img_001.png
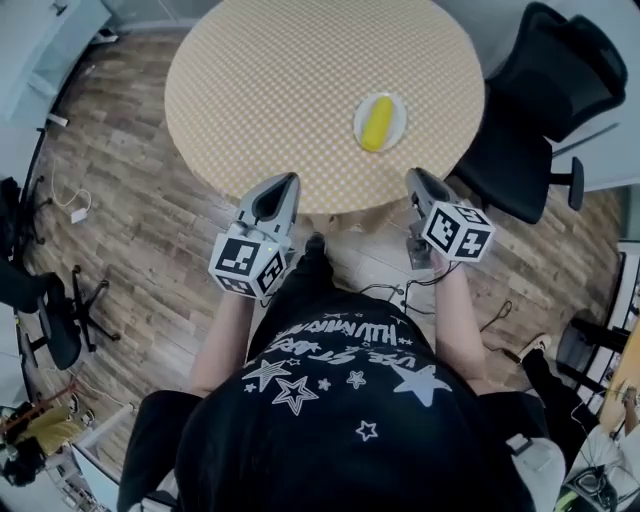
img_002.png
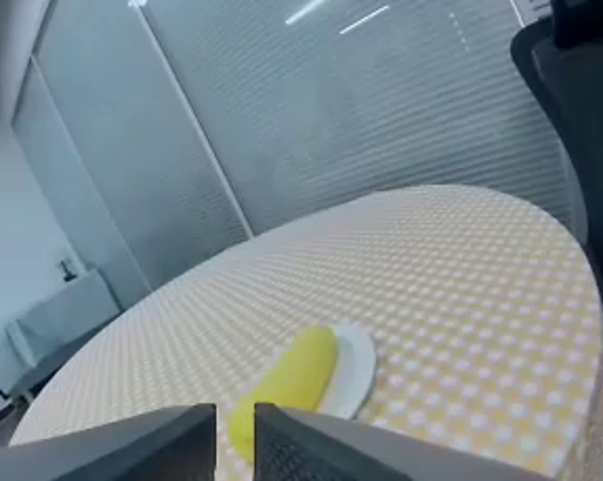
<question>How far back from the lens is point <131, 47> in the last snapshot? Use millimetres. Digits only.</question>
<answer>1138</answer>
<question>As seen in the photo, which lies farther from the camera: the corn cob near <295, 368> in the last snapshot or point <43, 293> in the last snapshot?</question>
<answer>point <43, 293> in the last snapshot</answer>
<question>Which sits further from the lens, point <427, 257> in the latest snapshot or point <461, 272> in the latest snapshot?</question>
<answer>point <427, 257> in the latest snapshot</answer>
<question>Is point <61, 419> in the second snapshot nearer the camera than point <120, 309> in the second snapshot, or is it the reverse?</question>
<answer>point <61, 419> in the second snapshot</answer>
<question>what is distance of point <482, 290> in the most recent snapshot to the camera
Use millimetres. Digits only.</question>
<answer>334</answer>
